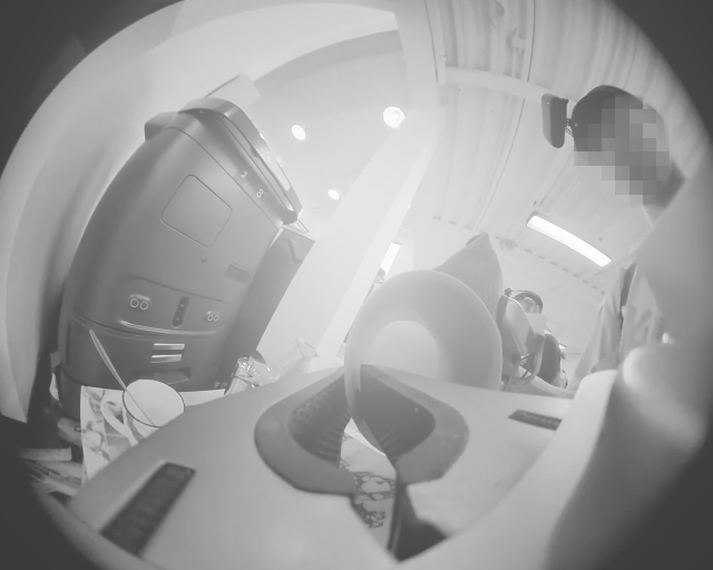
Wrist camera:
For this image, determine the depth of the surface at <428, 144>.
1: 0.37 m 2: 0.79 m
2
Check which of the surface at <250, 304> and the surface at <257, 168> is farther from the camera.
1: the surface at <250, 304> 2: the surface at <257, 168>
1
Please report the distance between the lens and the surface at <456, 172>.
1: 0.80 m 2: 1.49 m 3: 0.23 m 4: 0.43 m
2
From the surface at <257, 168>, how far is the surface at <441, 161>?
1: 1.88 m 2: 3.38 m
1
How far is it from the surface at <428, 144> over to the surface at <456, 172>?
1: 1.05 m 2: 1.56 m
1
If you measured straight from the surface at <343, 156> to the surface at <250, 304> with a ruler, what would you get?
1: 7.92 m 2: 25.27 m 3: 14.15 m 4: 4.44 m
4
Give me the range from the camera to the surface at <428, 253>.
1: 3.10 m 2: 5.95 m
1
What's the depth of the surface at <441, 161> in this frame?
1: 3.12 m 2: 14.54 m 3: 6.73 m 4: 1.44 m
4
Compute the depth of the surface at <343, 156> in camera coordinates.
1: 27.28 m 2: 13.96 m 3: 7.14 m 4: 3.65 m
4
